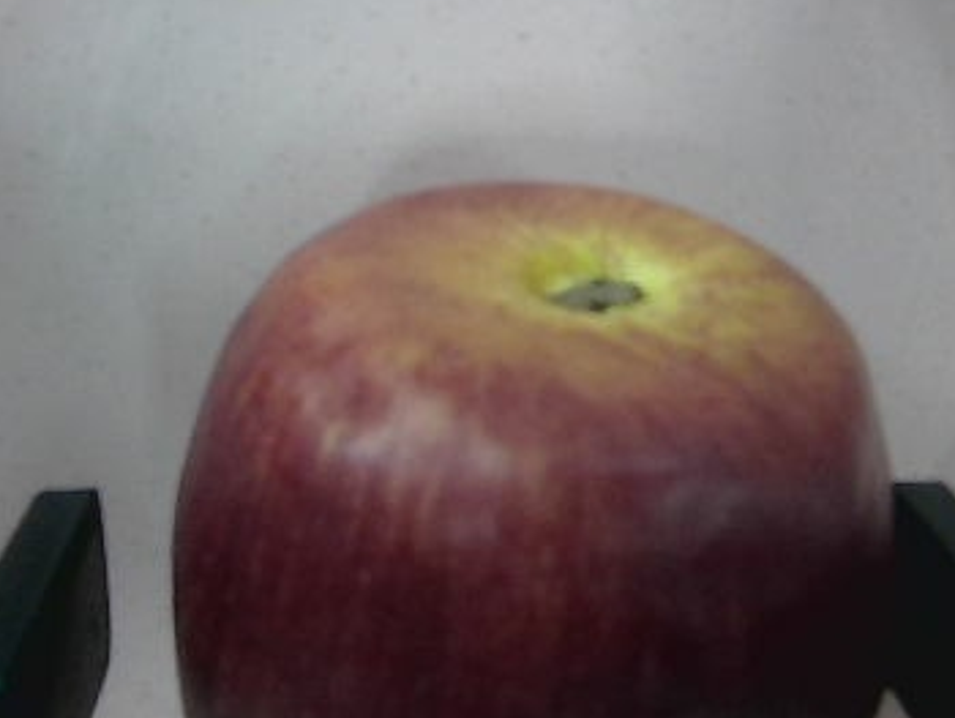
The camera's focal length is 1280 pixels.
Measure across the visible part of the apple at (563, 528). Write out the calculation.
Actual size ~ 6.8 cm
Edges: (175, 528), (888, 528)
Size in the image = 888 - 175 = 713 px
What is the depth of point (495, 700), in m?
0.104
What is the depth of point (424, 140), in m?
0.170
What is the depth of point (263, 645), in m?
0.114
